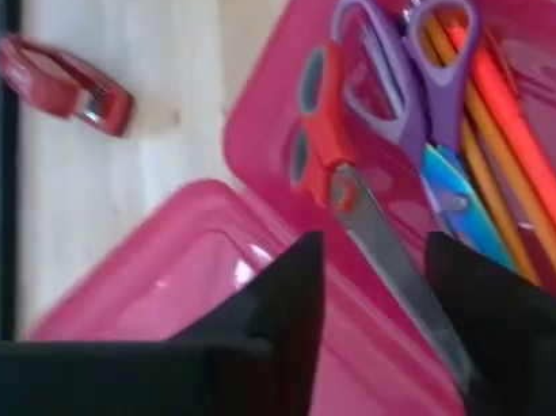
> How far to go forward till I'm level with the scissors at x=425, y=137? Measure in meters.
0.095
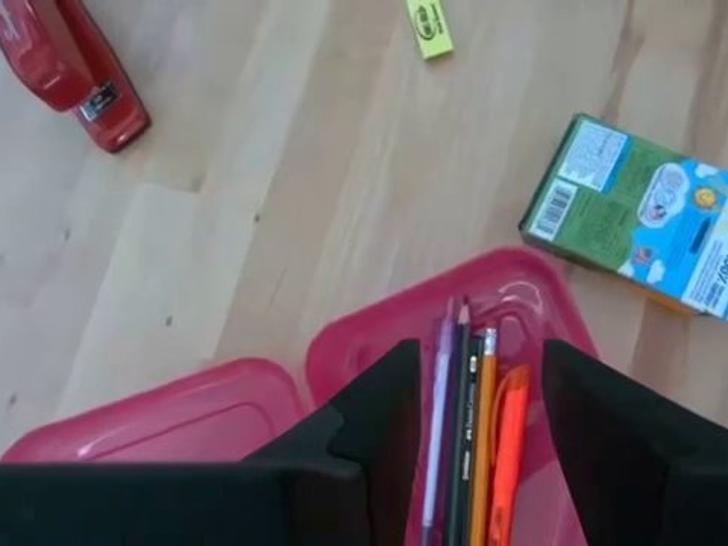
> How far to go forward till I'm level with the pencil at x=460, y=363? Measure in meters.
0.127
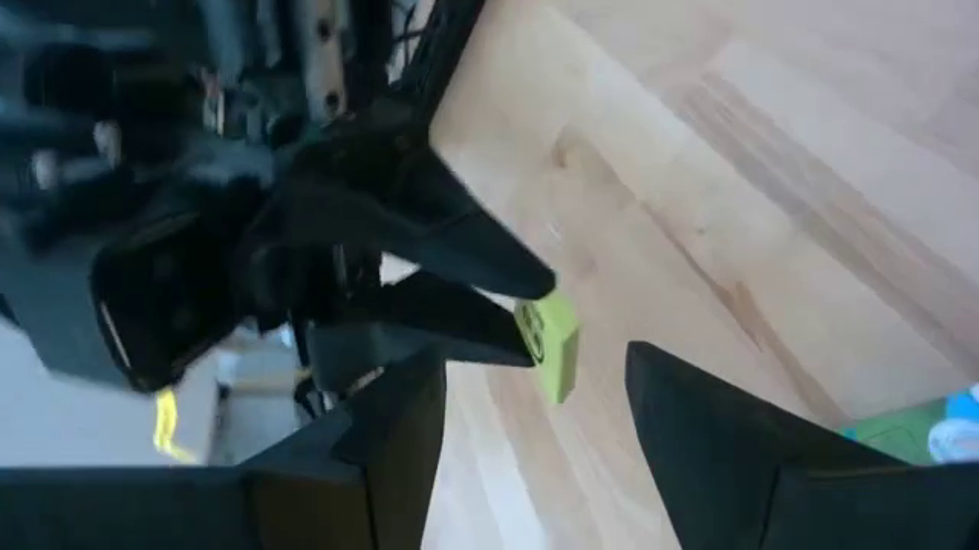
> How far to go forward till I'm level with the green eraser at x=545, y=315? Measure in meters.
0.018
